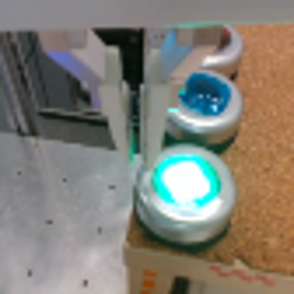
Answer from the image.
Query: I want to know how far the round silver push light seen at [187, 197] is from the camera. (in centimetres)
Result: The camera is 23.4 centimeters from the round silver push light seen at [187, 197].
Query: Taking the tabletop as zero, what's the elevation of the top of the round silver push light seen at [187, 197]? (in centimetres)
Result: Its top is 48.0 centimeters up.
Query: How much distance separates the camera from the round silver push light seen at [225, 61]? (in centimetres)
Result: 32.2 centimeters from the camera.
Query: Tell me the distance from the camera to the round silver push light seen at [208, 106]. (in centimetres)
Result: Looks like 28.0 centimeters.
